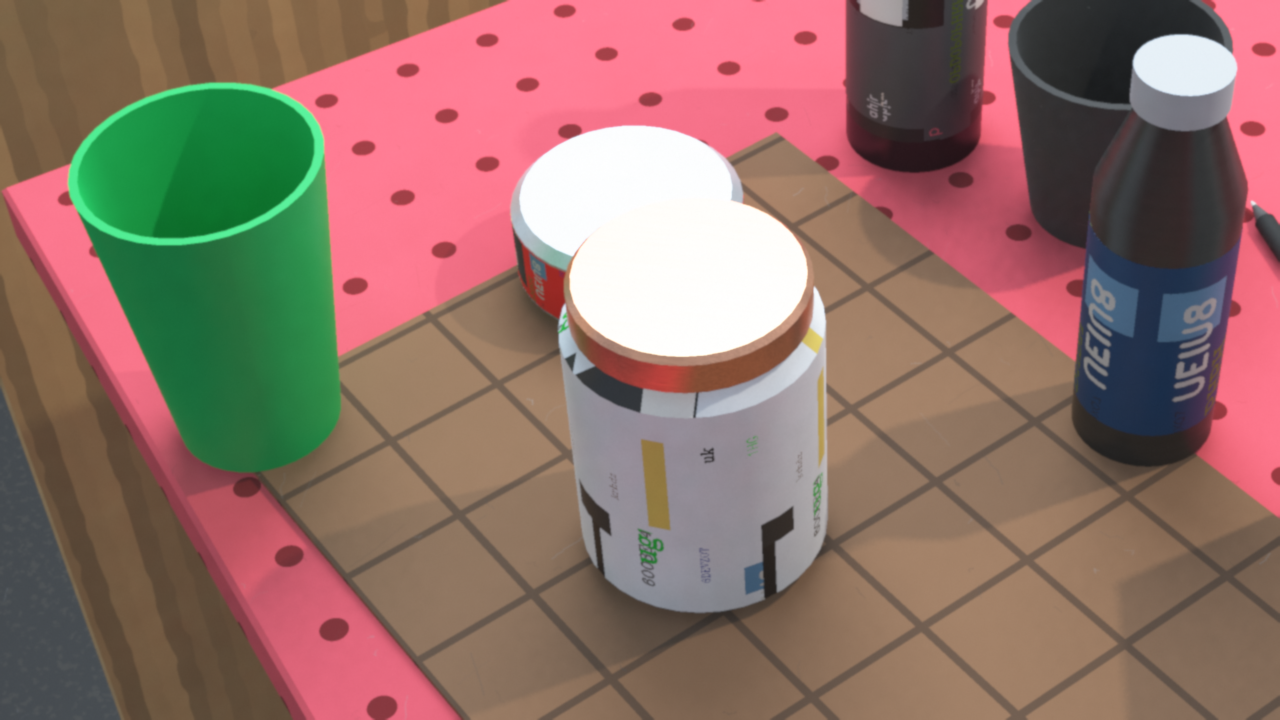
Where along the depth axis is the cup at 230,290, counting from the camera? Answer in centimeters. A rough figure will do. Just the number.
Answer: 72
What's the distance from my viewpoint to pixel 641,44? Answer in centimeters. A rough figure will do. Just the number.
Answer: 96
I'd like the distance from the camera to the jar at 696,403. Answer in centimeters. A rough figure will do. Just the number.
Answer: 66
Does pixel 521,195 appear closer to the camera than the bottle at 1161,259 in this picture? (yes/no)
Answer: no
